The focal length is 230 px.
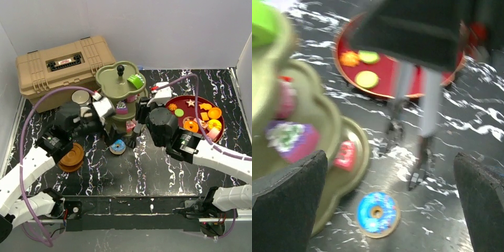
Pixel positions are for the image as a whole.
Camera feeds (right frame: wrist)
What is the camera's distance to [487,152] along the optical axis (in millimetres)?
408

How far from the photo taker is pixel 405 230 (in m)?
0.362

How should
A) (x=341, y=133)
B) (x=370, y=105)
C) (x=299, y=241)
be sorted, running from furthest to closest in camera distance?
(x=370, y=105), (x=341, y=133), (x=299, y=241)

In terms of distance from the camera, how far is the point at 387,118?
1.517 feet

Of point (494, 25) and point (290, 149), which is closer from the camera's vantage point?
point (494, 25)

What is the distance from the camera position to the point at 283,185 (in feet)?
0.305

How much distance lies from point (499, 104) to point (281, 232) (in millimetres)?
471

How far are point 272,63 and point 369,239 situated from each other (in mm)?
293

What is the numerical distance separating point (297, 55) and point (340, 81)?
0.142 metres

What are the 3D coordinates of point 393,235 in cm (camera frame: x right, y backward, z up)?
(2.5, -36.1, -17.5)

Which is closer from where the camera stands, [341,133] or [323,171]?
[323,171]

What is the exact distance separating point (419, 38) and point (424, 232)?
12.65 inches

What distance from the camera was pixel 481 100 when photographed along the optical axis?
0.460 meters

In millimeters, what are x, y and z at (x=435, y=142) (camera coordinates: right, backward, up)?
(109, -427, -32)

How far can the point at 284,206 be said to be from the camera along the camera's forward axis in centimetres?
9.4

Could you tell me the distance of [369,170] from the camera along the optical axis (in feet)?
1.359

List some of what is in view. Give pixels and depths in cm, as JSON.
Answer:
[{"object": "blue donut", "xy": [377, 213], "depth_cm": 36.2}]

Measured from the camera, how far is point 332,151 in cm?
28.6
